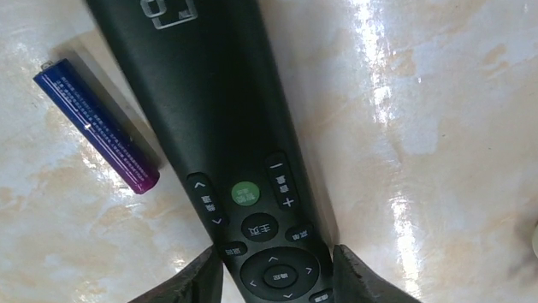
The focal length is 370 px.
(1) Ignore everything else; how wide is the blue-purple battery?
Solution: 0.010 m, roughly.
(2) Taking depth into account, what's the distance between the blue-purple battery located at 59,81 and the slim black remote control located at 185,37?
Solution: Straight line: 0.040 m.
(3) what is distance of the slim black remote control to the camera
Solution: The slim black remote control sits about 0.090 m away.
